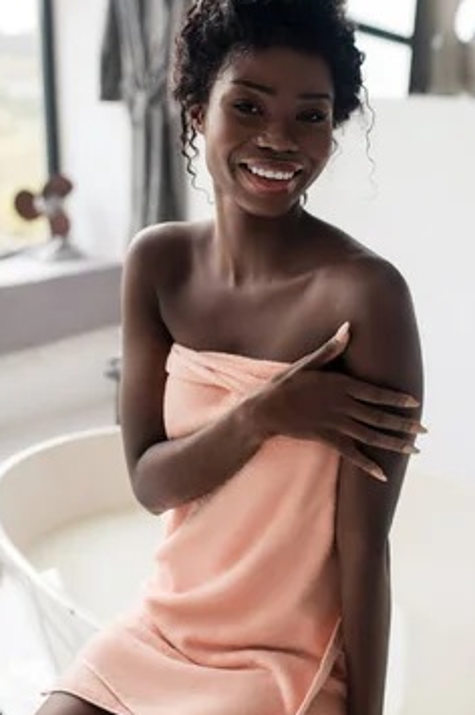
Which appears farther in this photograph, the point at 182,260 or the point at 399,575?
the point at 399,575

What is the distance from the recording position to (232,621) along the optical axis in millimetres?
1323

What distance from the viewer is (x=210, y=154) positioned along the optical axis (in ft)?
4.31

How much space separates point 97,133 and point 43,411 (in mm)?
1083

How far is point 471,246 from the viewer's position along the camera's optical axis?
3.06 metres

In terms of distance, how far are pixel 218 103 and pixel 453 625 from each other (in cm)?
133

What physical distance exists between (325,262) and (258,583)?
376mm

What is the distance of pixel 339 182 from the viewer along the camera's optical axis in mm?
3374

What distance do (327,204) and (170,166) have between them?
0.73 m

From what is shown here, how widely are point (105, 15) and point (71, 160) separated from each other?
692 mm

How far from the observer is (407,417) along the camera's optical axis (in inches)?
48.6

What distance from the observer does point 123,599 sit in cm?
235

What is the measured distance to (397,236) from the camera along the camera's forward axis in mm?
3248

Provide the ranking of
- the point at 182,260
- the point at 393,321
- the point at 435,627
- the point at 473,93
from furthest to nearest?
1. the point at 473,93
2. the point at 435,627
3. the point at 182,260
4. the point at 393,321

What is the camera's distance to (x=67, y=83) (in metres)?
4.38

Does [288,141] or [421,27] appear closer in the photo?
[288,141]

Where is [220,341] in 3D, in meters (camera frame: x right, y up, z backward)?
(-0.02, 0.02, -1.37)

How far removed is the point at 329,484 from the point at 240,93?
0.45 m

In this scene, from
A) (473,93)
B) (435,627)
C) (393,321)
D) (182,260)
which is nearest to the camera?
(393,321)

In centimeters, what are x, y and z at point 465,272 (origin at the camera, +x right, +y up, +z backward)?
(62, 23, -309)

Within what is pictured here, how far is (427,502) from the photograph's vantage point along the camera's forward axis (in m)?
2.30

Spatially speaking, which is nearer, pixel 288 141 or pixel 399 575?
pixel 288 141

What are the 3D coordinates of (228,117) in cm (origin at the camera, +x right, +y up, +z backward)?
(-1, 27, -127)
